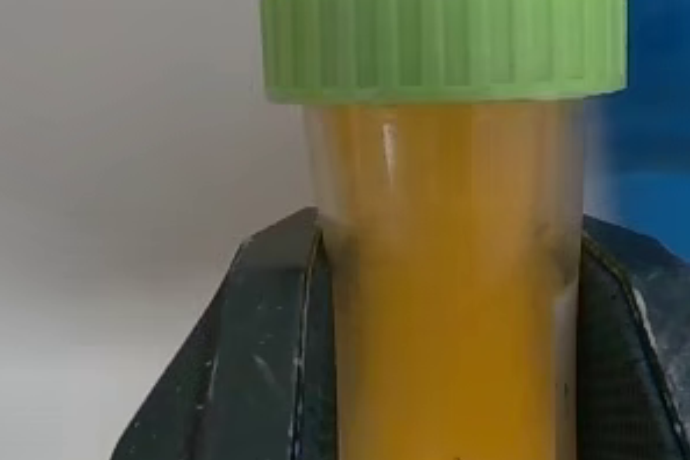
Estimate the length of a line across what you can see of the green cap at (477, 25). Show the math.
Physical span: about 3.2 cm
Endpoints: (263, 31), (623, 21)
Span in pixels = sqrt((623 - 263)^2 + (31 - 21)^2) = 360 px
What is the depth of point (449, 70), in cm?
7.4
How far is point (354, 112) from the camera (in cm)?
8.0
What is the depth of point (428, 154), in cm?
7.8
